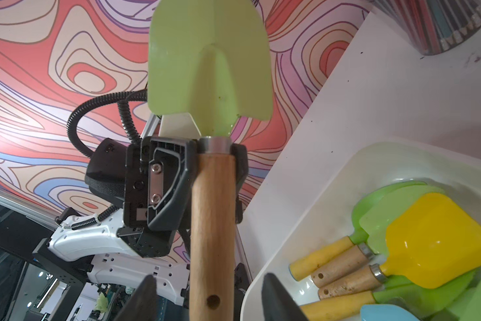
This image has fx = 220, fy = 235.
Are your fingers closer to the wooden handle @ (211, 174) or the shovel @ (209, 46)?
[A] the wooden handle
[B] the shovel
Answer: [A] the wooden handle
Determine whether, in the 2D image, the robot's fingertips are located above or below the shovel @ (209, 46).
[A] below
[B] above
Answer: [A] below
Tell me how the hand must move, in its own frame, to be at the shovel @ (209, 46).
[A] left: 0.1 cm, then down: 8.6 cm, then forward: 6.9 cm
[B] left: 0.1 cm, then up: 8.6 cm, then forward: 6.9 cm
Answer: [B] left: 0.1 cm, then up: 8.6 cm, then forward: 6.9 cm
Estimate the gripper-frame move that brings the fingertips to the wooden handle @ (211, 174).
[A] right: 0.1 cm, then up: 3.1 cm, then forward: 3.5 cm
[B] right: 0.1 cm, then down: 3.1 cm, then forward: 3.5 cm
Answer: [A] right: 0.1 cm, then up: 3.1 cm, then forward: 3.5 cm
